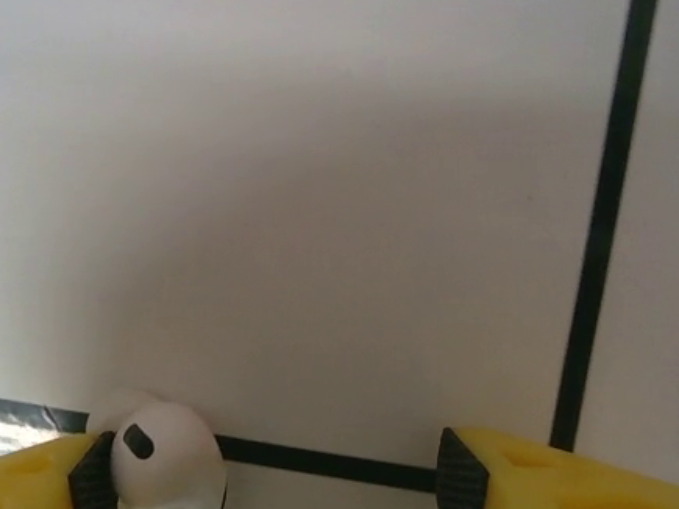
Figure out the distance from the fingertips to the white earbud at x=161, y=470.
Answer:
17 mm
